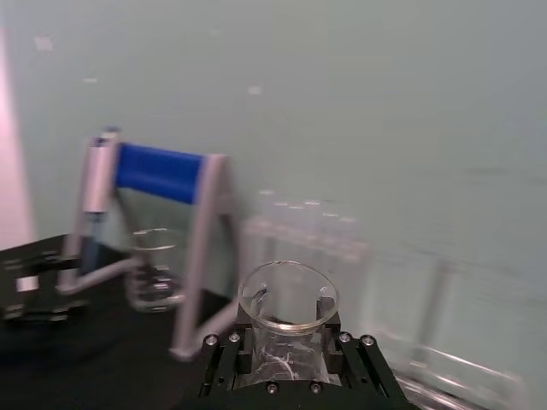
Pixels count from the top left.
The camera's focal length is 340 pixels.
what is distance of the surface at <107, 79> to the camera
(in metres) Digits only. 0.670
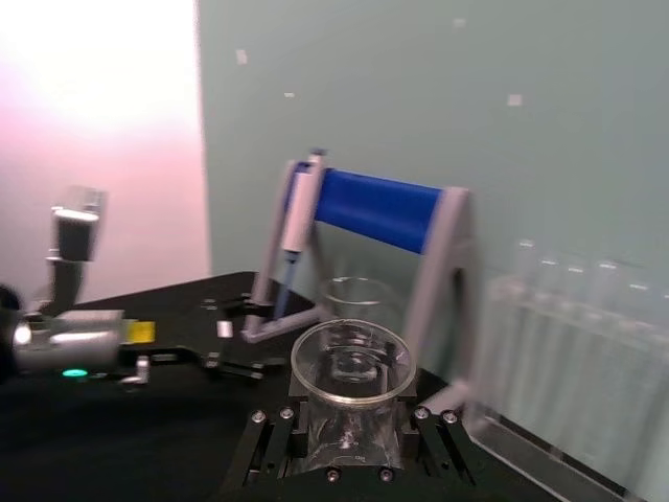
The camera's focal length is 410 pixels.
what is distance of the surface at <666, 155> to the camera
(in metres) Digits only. 0.335
